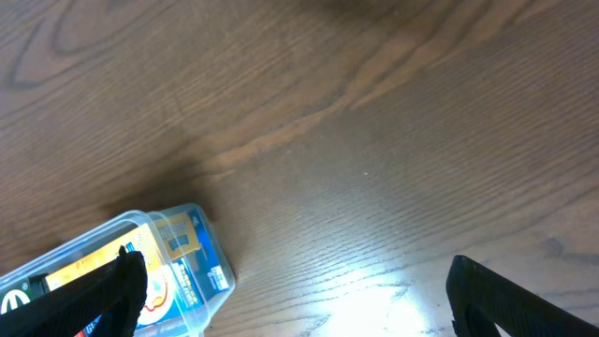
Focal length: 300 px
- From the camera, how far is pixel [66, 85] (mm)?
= 377
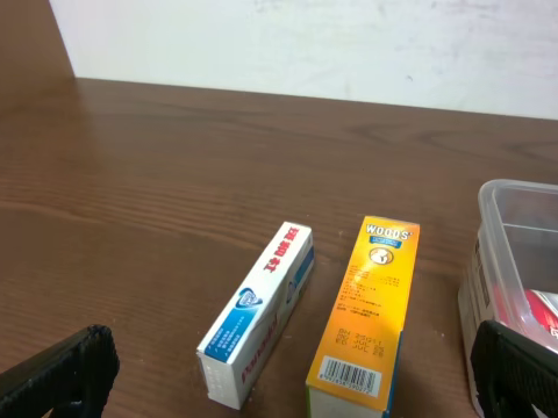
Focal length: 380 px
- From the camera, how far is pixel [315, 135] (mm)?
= 506
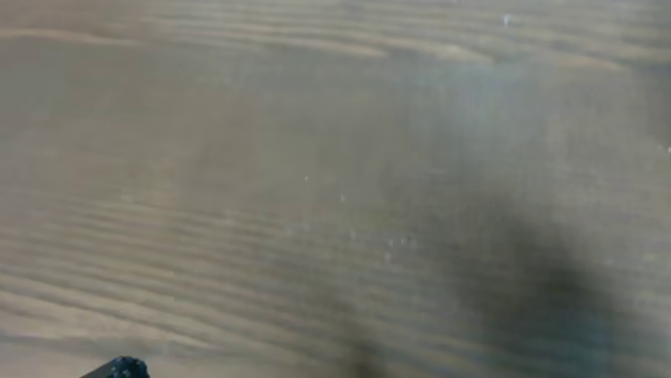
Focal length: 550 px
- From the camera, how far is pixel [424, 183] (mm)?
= 260
